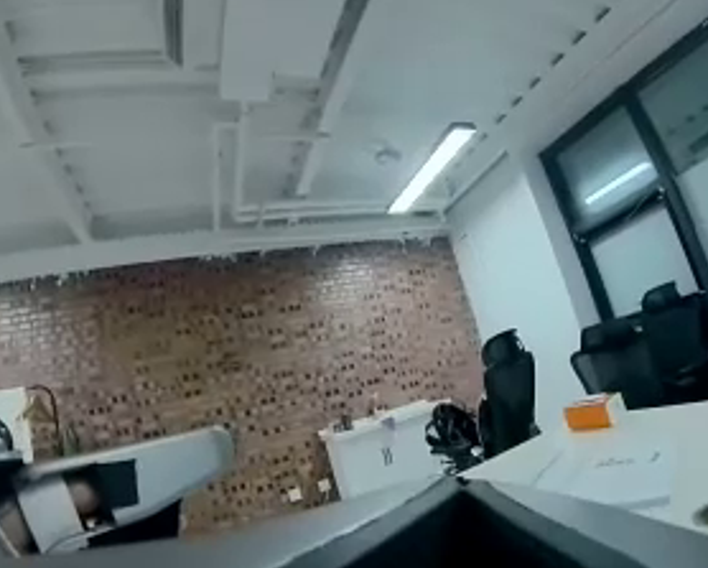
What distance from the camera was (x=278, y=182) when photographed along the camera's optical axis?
10.767 feet

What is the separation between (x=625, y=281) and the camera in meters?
2.399

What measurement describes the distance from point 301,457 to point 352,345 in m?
1.033

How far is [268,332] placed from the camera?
10.754ft

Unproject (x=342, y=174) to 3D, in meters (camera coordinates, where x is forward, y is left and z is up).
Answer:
(3.401, 0.121, 0.965)

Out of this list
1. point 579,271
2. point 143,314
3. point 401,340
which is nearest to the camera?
point 579,271

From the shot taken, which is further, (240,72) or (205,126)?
(205,126)

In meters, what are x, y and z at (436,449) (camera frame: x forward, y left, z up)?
(1.886, -0.402, -0.874)

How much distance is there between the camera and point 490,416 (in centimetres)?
172.8

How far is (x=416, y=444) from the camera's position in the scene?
108.58 inches

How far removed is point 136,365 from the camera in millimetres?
2944

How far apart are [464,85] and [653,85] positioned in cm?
138.1

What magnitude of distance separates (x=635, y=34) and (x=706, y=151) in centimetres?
89.9

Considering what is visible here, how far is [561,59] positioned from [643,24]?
0.666 m

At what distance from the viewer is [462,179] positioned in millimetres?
3587

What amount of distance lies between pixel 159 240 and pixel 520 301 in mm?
3086

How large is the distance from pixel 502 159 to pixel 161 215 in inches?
117.70

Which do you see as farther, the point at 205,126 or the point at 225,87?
the point at 205,126

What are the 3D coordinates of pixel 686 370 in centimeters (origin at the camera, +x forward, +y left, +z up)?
(146.3, -168.2, -46.4)

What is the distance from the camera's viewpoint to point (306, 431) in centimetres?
308.2

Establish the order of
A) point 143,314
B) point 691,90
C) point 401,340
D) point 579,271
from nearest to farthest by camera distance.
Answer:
1. point 691,90
2. point 579,271
3. point 143,314
4. point 401,340

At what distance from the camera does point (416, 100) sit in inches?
102.17

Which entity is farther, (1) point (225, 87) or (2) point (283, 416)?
(2) point (283, 416)
